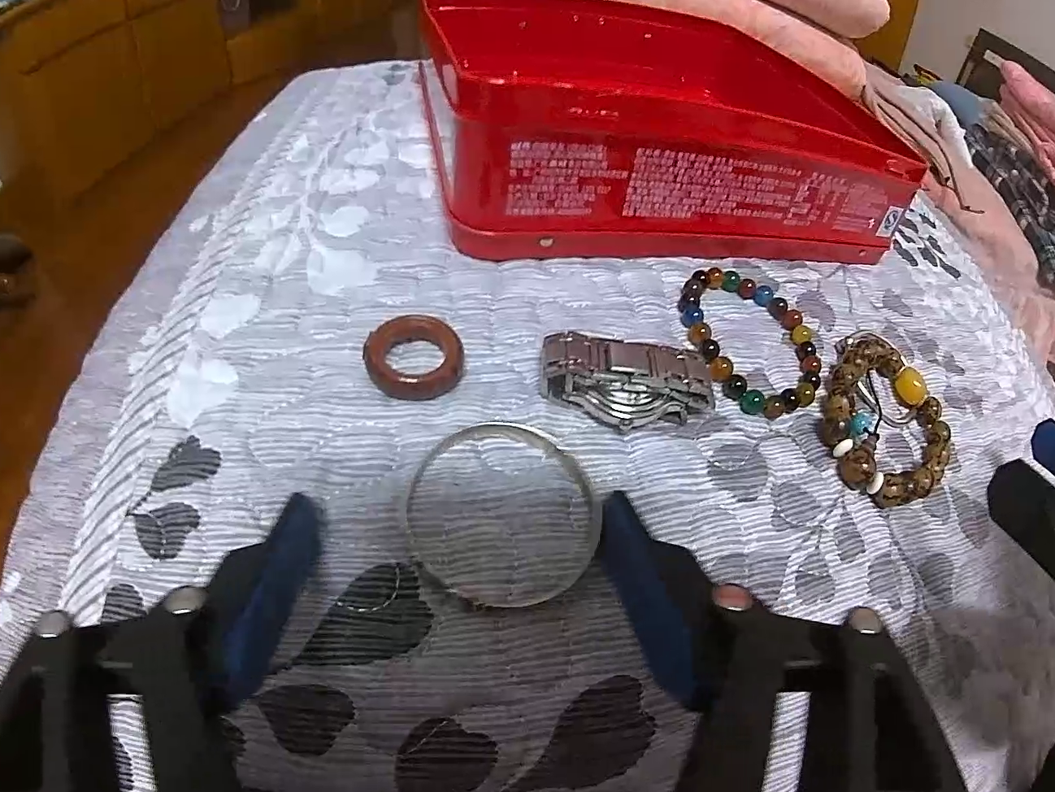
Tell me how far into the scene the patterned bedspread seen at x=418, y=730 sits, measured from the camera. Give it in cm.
8.7 centimeters, roughly.
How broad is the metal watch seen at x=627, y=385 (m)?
About 0.025 meters across.
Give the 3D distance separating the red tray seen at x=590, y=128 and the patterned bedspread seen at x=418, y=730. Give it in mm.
Just about 169 millimeters.
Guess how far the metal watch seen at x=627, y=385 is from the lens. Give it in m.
It's roughly 0.133 meters from the lens.
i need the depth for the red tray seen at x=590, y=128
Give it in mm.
Maybe 140 millimeters.
